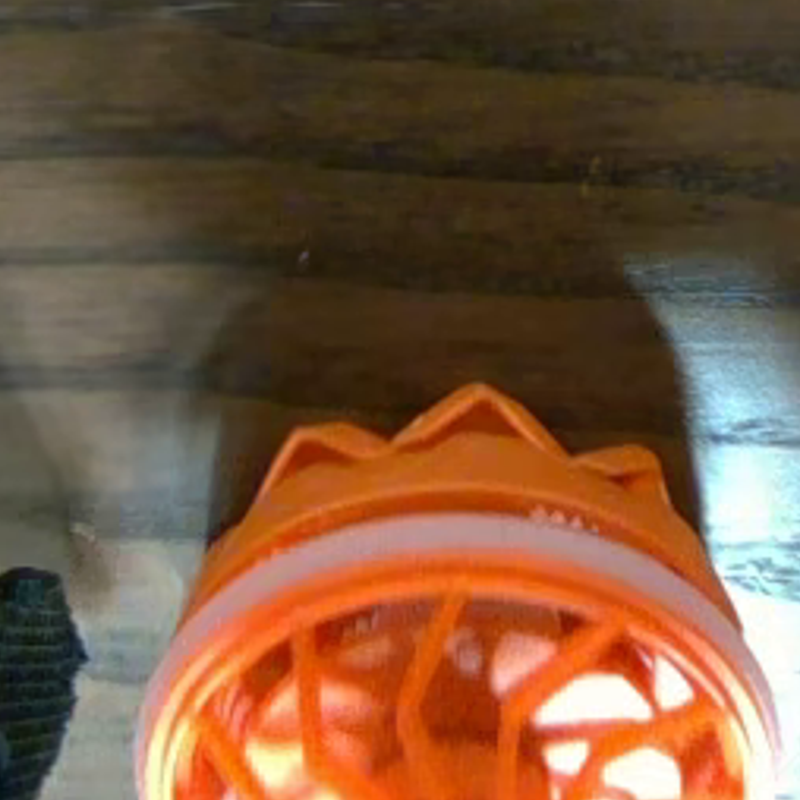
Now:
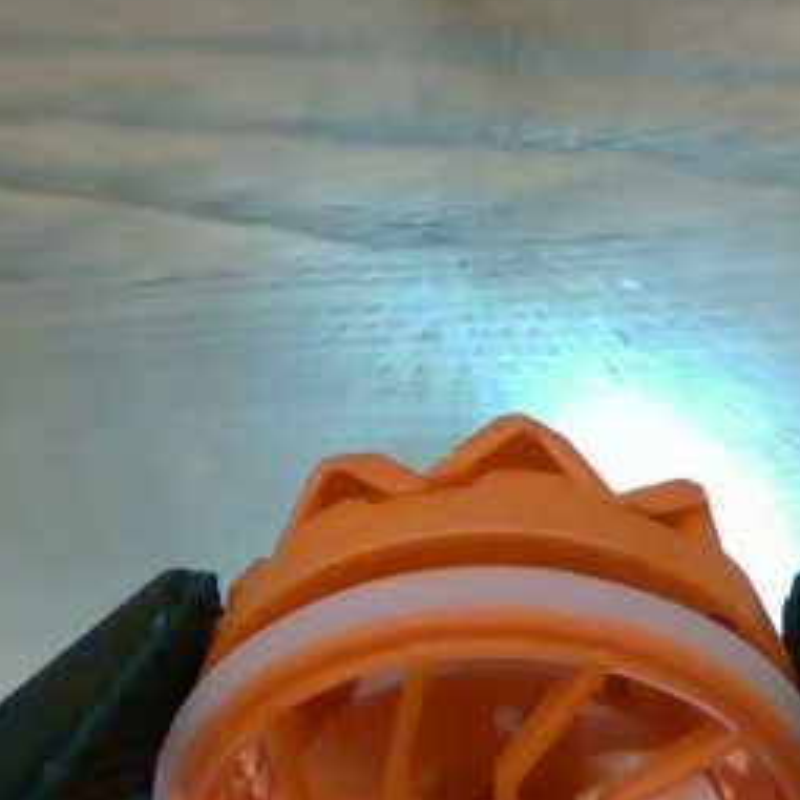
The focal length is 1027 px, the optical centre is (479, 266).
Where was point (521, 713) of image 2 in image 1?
moved
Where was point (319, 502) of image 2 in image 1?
on the gripper
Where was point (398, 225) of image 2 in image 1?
hidden
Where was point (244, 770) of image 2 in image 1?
on the gripper
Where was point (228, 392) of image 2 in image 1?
out of view
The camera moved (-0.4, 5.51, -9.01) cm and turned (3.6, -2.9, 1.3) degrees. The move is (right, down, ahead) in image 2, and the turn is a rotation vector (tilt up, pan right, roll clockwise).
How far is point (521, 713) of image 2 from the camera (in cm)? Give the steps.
In image 1: it moved, so can't triangulate
Estimated depth: about 7.1 cm
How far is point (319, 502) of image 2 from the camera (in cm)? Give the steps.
In image 1: it moves with the camera, so can't triangulate
Estimated depth: about 8.7 cm
